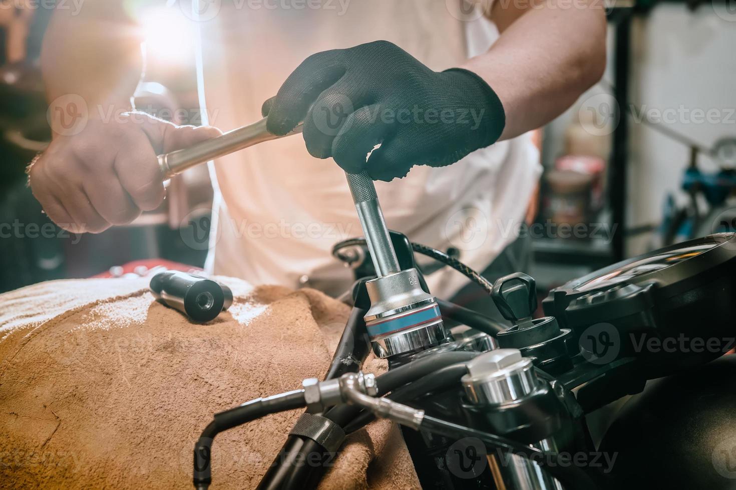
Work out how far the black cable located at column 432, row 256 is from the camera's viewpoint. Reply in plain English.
Measured from the camera, the black cable located at column 432, row 256 is 54.9 cm away.
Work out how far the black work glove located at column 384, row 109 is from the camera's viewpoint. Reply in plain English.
Measured from the camera, the black work glove located at column 384, row 109 is 47.6 cm away.
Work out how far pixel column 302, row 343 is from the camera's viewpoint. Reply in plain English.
Measured from the camera, pixel column 302, row 343 is 53.0 cm away.
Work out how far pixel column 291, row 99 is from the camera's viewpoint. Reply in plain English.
Measured from the camera, pixel column 291, row 99 is 48.9 cm away.
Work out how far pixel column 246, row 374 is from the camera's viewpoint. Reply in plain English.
Measured from the camera, pixel column 246, row 374 is 49.4 cm away.
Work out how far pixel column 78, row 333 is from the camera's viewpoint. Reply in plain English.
Measured from the camera, pixel column 78, row 333 is 53.6 cm away.
